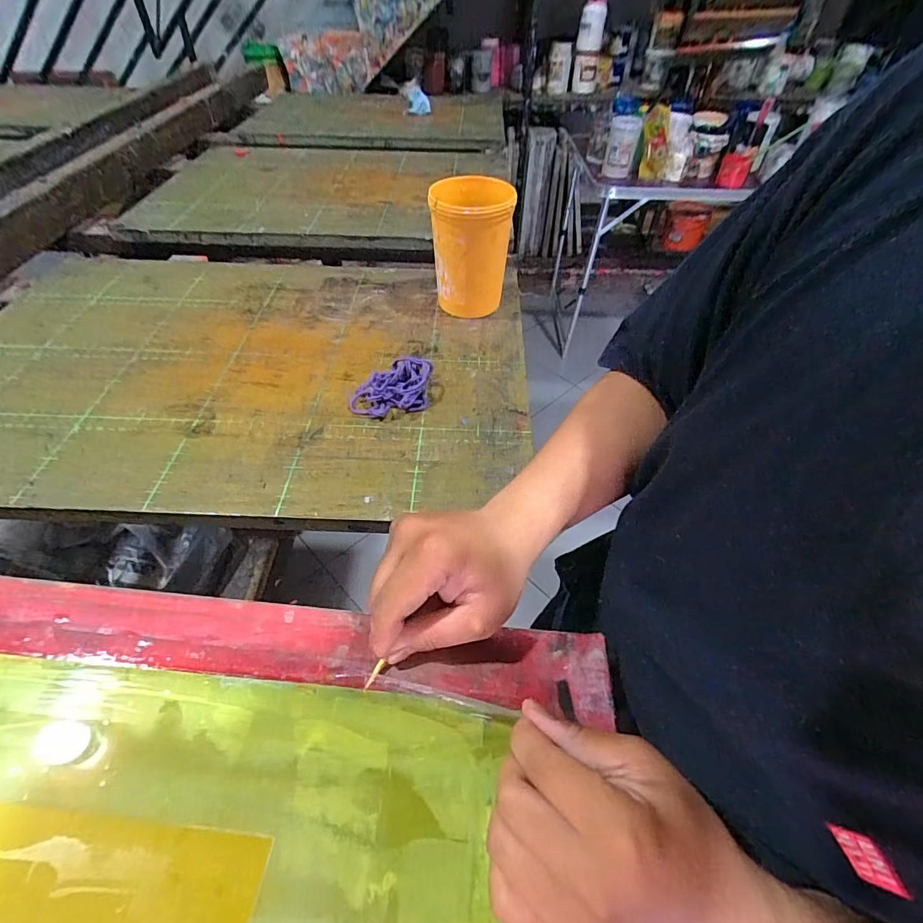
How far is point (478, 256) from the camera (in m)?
0.469
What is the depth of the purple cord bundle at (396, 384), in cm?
42.6
